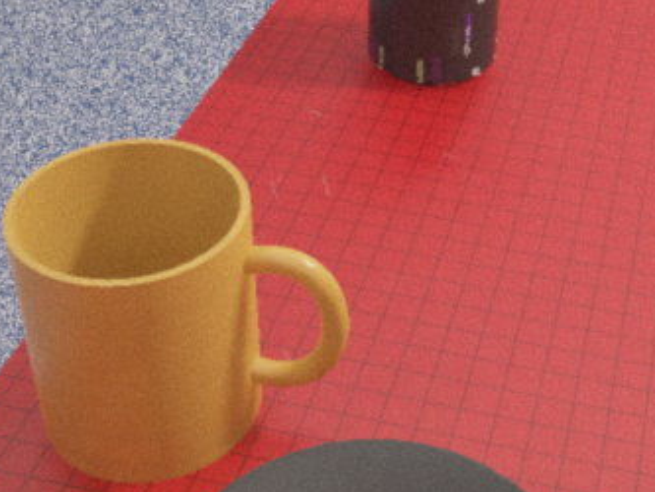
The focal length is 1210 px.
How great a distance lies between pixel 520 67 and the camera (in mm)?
697

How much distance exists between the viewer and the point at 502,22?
739mm

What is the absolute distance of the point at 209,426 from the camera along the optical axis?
0.466 metres

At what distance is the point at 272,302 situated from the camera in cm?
54.7

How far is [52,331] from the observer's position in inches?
17.05

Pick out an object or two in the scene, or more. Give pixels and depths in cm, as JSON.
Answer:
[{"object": "mug", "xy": [158, 337], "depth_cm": 42.8}]

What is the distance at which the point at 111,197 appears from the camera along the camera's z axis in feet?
1.596
